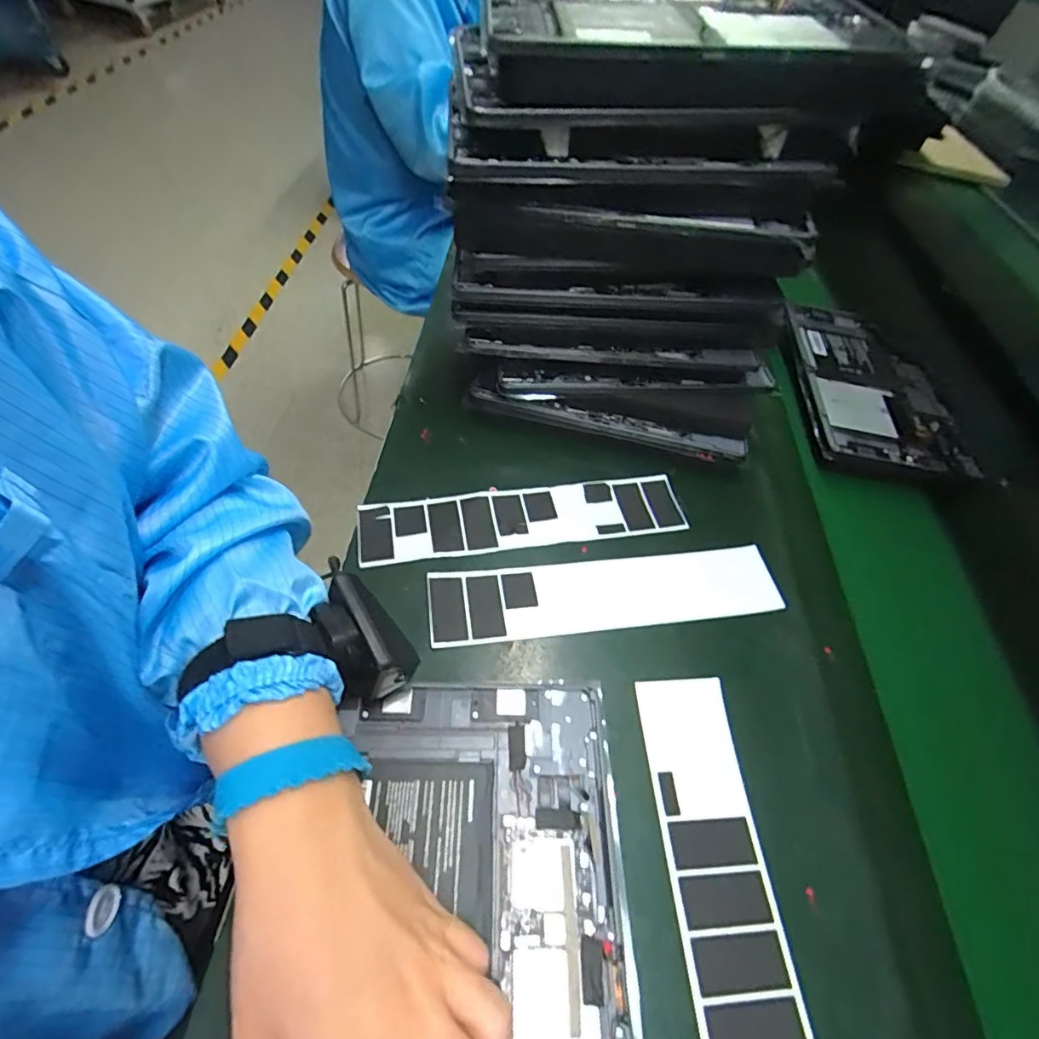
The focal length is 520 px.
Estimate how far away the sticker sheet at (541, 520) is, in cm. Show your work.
Opposite edges: (355, 537), (678, 500)
True size ≈ 26.8 cm
Size in the image = √((678 - 355)² + (537 - 500)²) = 325 px
Distance from the camera = focal length · true size / size in the image = 520 · 26.8 / 325 = 42.9 cm
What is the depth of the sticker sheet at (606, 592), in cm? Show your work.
Opposite edges: (428, 612), (775, 582)
True size ≈ 26.8 cm
Size in the image = √((775 - 428)² + (612 - 582)²) = 348 px
Distance from the camera = focal length · true size / size in the image = 520 · 26.8 / 348 = 40.0 cm
